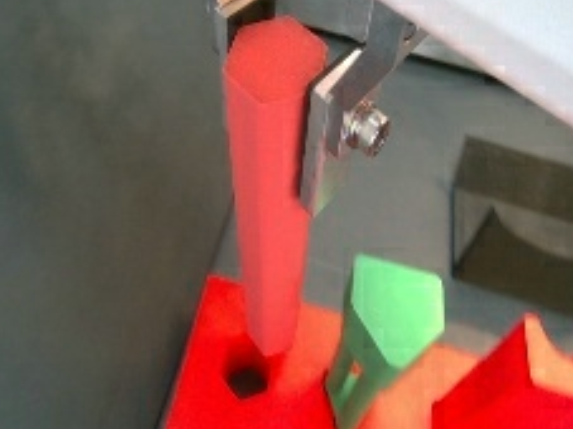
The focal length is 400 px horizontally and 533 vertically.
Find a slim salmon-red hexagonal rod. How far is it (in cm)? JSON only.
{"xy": [271, 69], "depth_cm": 12.4}
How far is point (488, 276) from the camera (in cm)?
33.7
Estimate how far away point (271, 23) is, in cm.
13.4
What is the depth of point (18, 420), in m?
0.22
